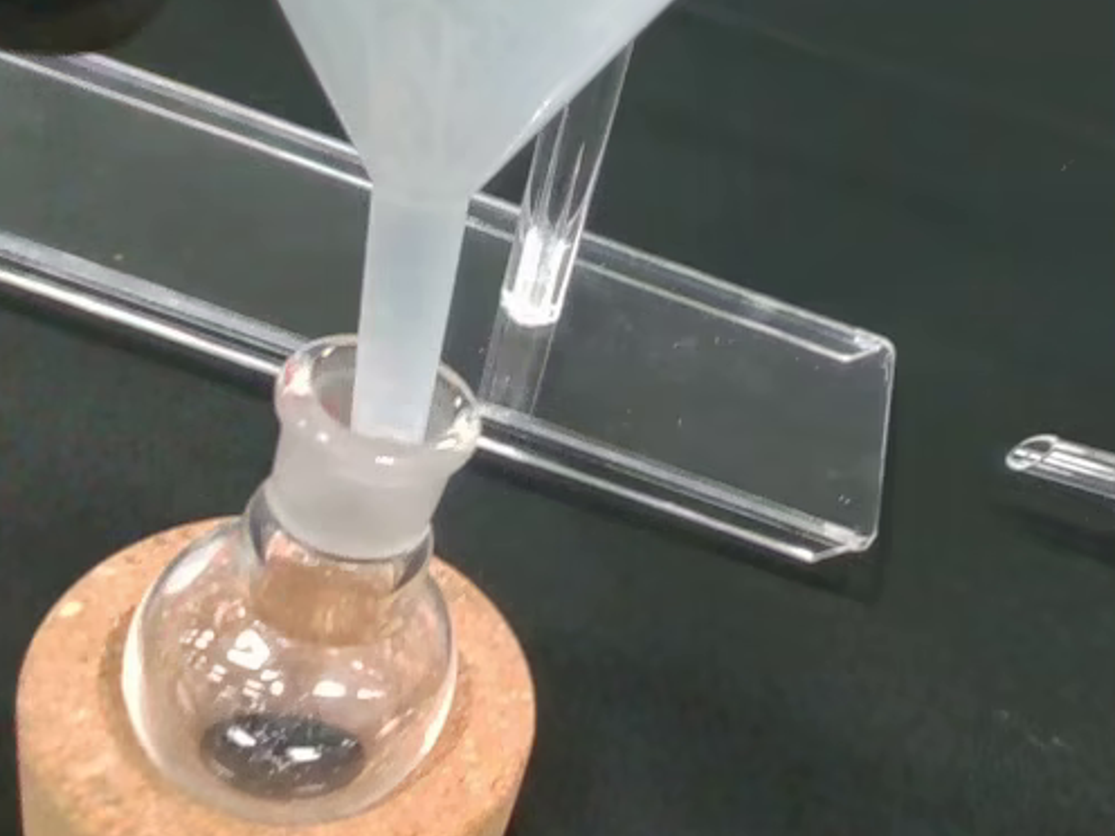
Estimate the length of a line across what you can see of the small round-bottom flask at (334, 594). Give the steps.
Physical size ≈ 7.2 cm
Edges: (206, 804), (464, 384)
Size in the image = √((464 − 206)² + (804 − 384)²) = 493 px
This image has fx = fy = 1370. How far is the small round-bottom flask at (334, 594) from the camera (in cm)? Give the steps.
Distance = focal length × physical size ÷ size in the image = 1370 × 7.2 ÷ 493 = 20.0 cm
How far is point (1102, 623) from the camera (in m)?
0.342
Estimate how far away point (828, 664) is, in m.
0.302
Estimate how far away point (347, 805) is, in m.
0.203
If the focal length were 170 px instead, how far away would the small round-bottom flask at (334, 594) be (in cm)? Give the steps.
Distance = focal length × physical size ÷ size in the image = 170 × 7.2 ÷ 493 = 2.5 cm
